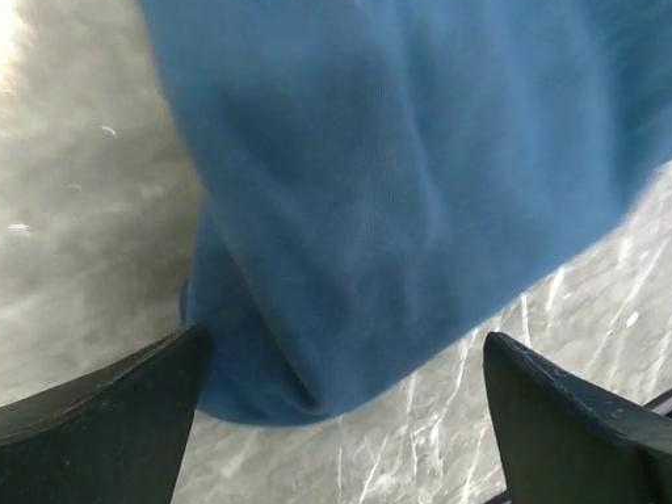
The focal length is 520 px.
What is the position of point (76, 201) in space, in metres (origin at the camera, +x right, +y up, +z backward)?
(-0.081, 0.016, -0.165)

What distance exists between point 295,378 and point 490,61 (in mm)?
144

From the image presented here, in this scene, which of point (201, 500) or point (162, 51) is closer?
point (162, 51)

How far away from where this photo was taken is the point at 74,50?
158mm

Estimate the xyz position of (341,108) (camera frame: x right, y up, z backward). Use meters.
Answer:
(0.002, 0.049, -0.177)

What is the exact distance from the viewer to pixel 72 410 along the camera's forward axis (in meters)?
0.09

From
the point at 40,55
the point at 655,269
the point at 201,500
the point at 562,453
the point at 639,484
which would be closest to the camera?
the point at 639,484

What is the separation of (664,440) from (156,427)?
0.10 meters

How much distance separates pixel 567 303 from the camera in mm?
281

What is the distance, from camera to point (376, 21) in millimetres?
179

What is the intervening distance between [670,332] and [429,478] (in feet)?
0.68

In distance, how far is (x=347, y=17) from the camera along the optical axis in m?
0.17

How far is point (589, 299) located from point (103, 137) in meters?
0.26

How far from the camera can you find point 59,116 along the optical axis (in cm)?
15.9

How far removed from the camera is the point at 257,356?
18.5 centimetres

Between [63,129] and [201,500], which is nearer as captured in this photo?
[63,129]

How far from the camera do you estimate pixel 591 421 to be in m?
0.08

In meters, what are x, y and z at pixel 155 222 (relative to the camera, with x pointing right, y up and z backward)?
(-0.060, 0.010, -0.176)

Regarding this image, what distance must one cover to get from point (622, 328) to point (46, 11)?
327 mm

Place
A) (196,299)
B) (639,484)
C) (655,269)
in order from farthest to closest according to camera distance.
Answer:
(655,269), (196,299), (639,484)

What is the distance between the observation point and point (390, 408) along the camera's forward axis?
0.24 m

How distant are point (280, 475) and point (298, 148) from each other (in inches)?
5.43
